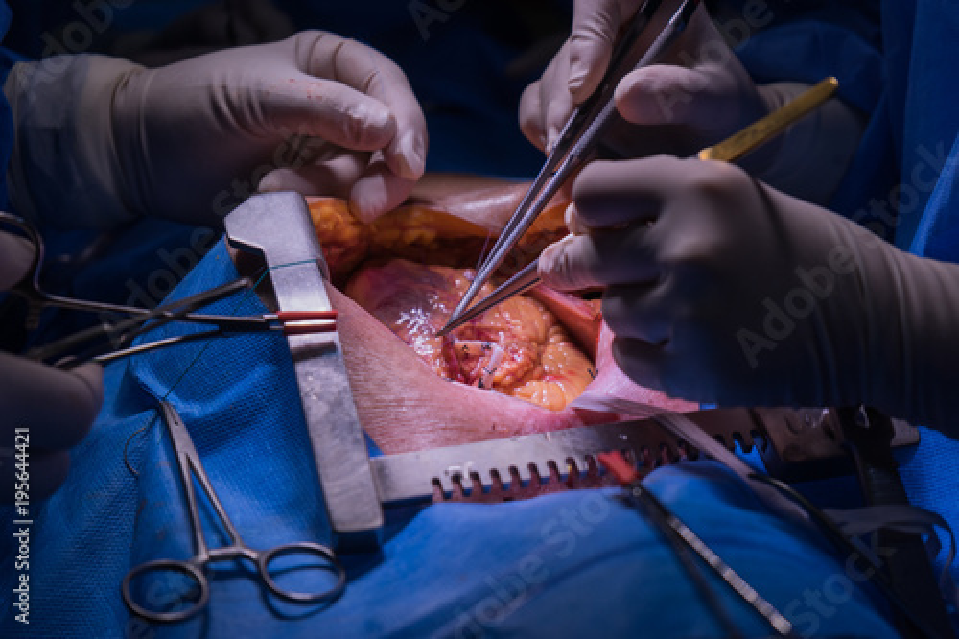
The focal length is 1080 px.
camera depth of the forceps at pixel <714, 154>: 43.6 cm.
the spot at <735, 419> depth estimate: 49.9 cm.
camera-to-spot at <599, 256> distance: 47.2 cm.
range the spot at <599, 256> to the forceps at pixel <714, 154>: 6.8 cm.
camera-to-spot at <787, 423> distance: 49.5 cm.
the spot at <725, 240> distance from lens: 43.6 cm.
line length the spot at <735, 419> to the spot at <787, 423>: 2.3 cm.
